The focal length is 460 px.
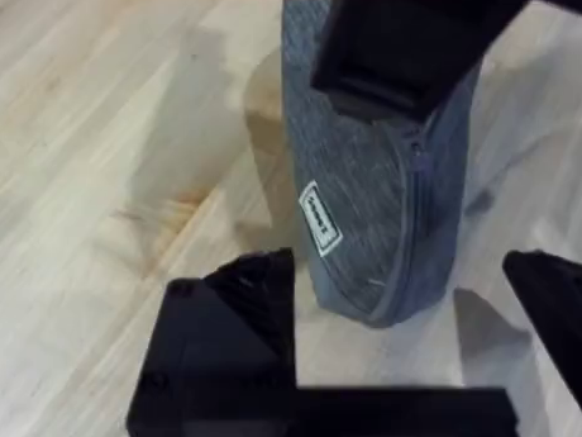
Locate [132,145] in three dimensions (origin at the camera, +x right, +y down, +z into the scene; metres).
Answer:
(-0.107, -0.050, 0.314)

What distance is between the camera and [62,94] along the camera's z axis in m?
0.331

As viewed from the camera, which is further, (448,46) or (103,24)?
(103,24)

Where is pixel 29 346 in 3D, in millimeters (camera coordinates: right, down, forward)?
(-148, 73, 262)

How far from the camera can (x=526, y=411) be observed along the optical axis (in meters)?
0.249

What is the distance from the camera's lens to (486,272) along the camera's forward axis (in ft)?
0.920

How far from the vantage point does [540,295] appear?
0.177 meters

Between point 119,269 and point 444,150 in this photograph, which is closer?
point 444,150

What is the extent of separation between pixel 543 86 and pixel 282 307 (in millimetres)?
283

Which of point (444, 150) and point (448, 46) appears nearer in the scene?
point (448, 46)

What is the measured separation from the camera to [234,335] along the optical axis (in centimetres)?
14.2

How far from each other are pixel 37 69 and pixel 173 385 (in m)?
0.303

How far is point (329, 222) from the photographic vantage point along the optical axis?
245 mm

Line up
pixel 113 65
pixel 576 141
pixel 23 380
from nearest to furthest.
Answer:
pixel 23 380 → pixel 576 141 → pixel 113 65

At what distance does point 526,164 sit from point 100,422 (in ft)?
1.004

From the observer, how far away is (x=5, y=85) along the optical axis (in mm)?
333

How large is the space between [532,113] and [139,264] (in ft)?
0.937

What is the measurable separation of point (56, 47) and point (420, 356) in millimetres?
334

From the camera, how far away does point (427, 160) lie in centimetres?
20.0

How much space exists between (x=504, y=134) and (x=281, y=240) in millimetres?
172

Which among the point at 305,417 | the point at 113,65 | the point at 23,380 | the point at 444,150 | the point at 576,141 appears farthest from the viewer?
the point at 113,65

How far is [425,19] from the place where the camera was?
0.105 meters

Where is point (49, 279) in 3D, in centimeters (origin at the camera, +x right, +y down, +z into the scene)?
(-14.5, 3.7, 27.8)
